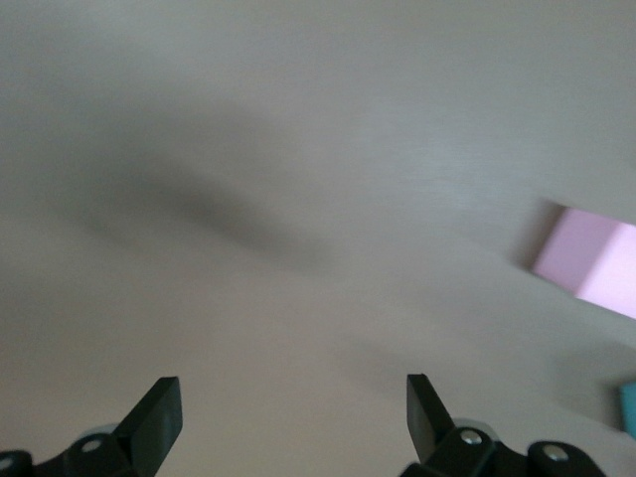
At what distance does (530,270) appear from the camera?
13.23 inches

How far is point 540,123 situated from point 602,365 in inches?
9.40

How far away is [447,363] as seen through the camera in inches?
14.06

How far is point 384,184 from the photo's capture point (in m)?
0.312

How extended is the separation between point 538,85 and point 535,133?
0.036 meters

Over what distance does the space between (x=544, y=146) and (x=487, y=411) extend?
252 millimetres

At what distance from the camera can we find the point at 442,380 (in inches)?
14.23

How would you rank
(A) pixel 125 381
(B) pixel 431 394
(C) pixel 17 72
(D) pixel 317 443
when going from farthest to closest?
(D) pixel 317 443 > (A) pixel 125 381 > (C) pixel 17 72 > (B) pixel 431 394

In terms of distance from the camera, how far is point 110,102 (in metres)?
0.291

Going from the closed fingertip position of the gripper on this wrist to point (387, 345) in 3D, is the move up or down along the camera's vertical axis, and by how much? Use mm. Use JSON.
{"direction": "down", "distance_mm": 36}

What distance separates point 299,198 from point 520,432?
0.320 meters

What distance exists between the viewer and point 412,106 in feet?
0.976

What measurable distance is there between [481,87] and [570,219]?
135 mm

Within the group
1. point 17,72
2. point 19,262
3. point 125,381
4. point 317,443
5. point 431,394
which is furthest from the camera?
point 317,443

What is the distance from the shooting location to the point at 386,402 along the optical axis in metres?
0.366

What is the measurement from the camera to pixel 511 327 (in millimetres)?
349

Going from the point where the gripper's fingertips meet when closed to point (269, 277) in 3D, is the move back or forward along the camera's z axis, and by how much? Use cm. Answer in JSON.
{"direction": "forward", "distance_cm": 16.7}

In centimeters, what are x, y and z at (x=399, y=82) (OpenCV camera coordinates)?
(6.1, -12.0, 29.3)

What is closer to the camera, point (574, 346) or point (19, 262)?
point (19, 262)

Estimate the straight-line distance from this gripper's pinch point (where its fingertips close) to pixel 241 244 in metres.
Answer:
0.177

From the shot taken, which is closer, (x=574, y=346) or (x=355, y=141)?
(x=355, y=141)

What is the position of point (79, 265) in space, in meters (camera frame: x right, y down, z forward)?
(-0.205, 0.022, 0.323)

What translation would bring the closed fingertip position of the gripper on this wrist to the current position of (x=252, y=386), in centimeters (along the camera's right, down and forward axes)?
(-5.2, 7.7, 19.4)

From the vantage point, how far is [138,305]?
0.334 meters

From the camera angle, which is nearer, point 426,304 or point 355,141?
point 355,141

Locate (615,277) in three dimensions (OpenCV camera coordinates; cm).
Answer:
(21.6, 2.8, 27.9)

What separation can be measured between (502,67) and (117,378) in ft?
1.383
